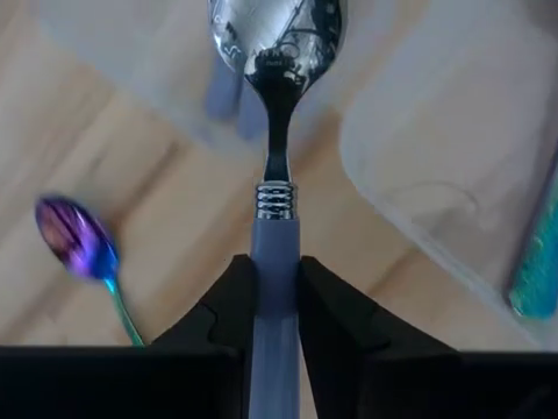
Prompt: How far from the camera would you say the silver spoon at [279, 47] is (cm)? Round it.
Response: Approx. 10 centimetres

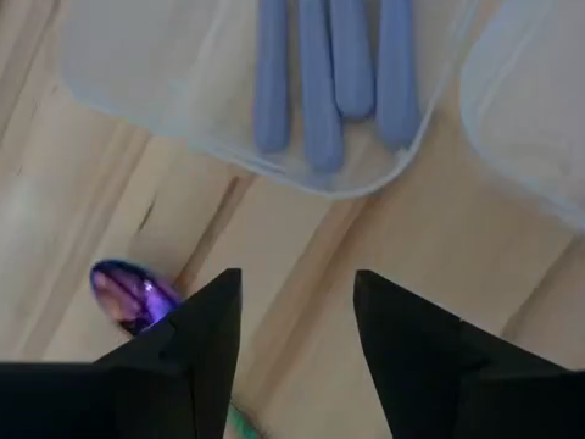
Prompt: How far from the camera would you say the point at [21, 40] is (cm)? Round it.
Response: Approx. 25 centimetres

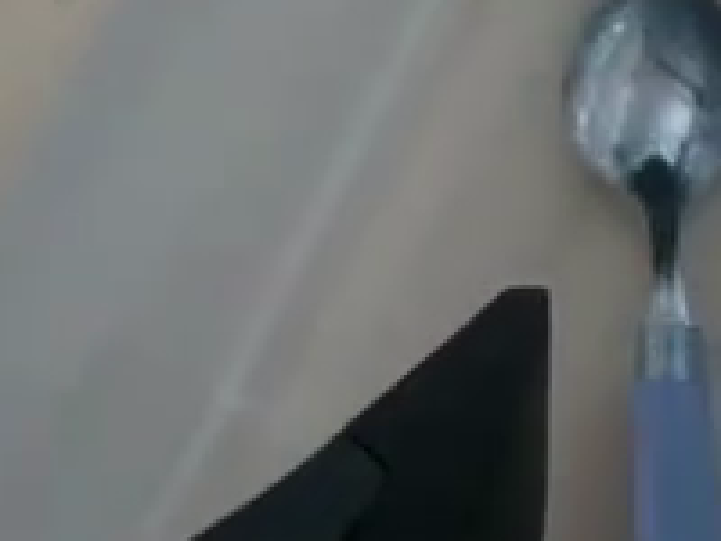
Prompt: How far from the camera would you say the silver spoon at [661, 124] is (cm)? Round it.
Response: Approx. 21 centimetres

